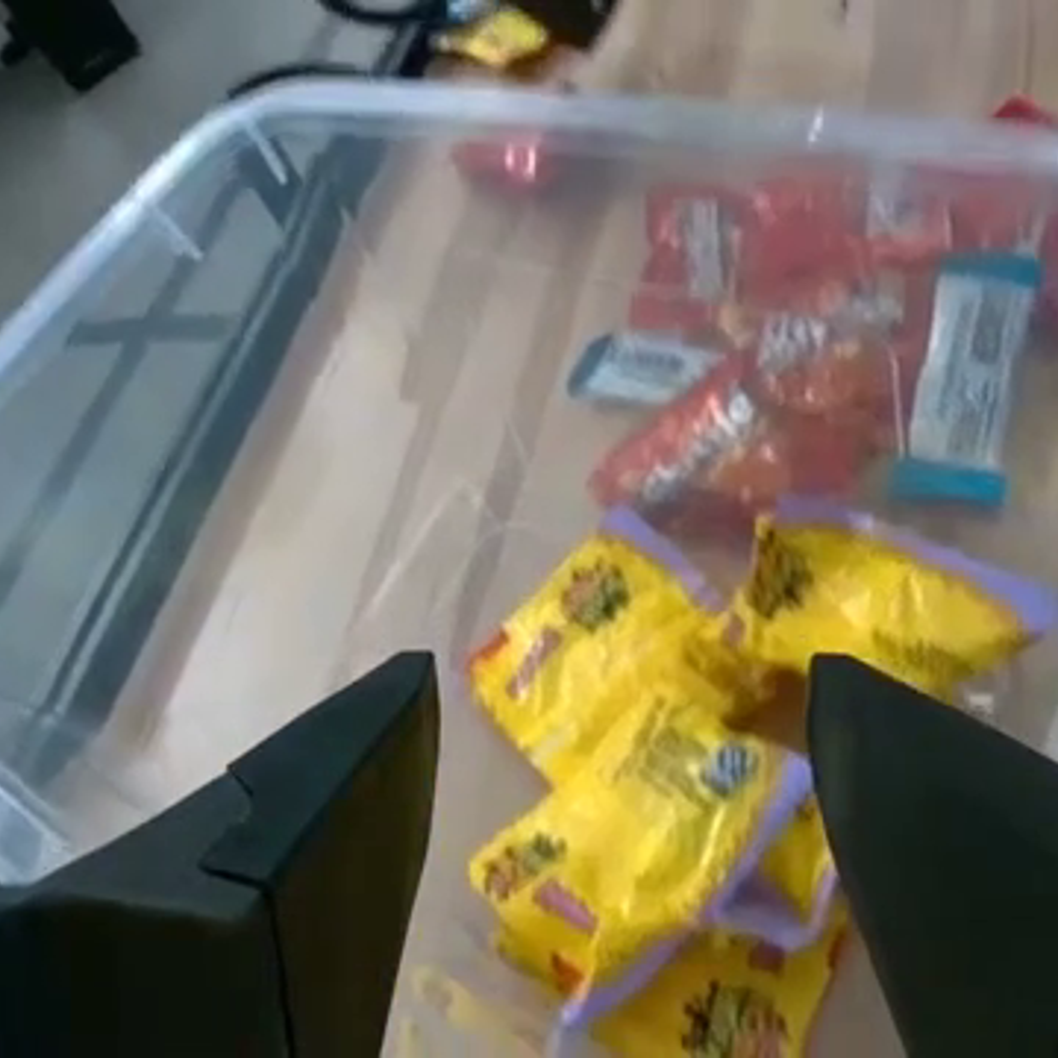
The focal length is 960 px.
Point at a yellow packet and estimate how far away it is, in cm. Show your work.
Pixel: (609, 871)
Opposite edges: (514, 962), (748, 739)
Size in the image = sqrt((748 - 514)^2 + (962 - 739)^2) = 323 px
Real size ≈ 7.9 cm
Depth = focal length * real size / size in the image = 960 * 7.9 / 323 = 23.5 cm
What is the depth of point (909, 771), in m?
0.082
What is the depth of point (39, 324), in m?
0.233
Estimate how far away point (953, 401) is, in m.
0.299
